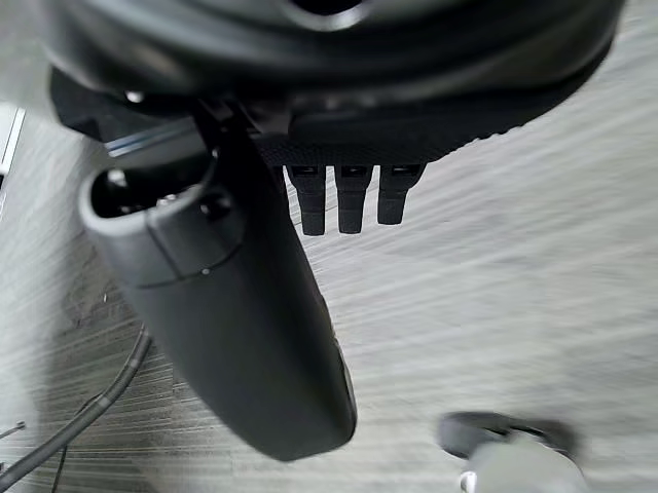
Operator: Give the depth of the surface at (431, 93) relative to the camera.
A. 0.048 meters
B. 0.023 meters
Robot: A
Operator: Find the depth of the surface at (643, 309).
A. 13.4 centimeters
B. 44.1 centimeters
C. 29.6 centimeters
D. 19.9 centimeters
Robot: B
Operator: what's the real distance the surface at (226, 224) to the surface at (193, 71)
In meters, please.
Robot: 0.022 meters
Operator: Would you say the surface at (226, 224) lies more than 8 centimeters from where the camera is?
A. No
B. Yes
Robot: A
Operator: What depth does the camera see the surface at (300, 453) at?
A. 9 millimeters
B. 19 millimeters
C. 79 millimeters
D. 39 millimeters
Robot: C
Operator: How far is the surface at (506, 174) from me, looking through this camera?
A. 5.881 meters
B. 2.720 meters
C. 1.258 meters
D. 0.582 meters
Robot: D
